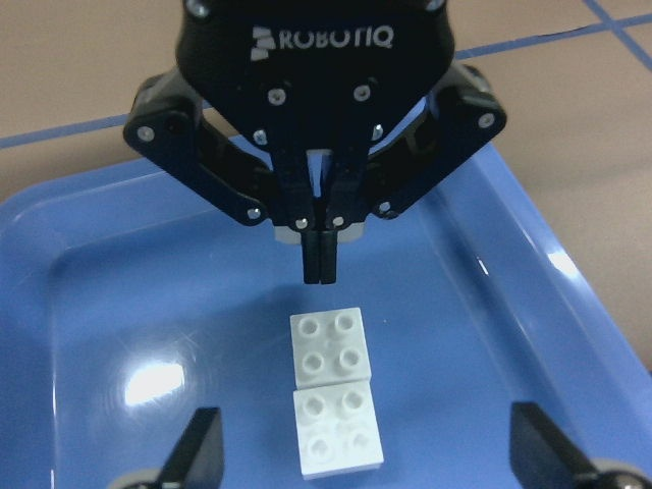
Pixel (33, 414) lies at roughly 20.7 cm from the camera.
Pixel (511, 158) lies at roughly 29.3 cm from the camera.
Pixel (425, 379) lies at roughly 22.1 cm from the camera.
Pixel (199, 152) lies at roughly 16.0 cm from the camera.
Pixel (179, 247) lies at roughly 25.9 cm from the camera.
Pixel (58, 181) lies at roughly 24.5 cm from the camera.
